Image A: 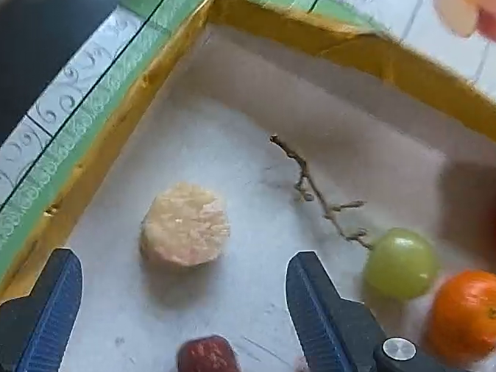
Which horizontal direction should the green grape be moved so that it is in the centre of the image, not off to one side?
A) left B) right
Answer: A
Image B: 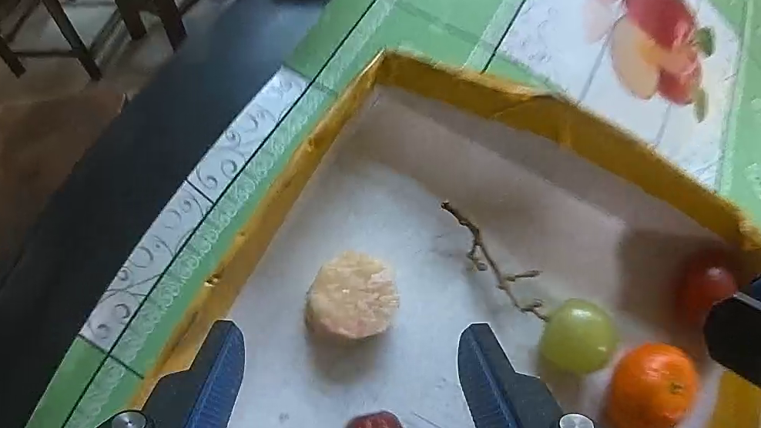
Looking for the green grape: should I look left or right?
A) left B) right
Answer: B
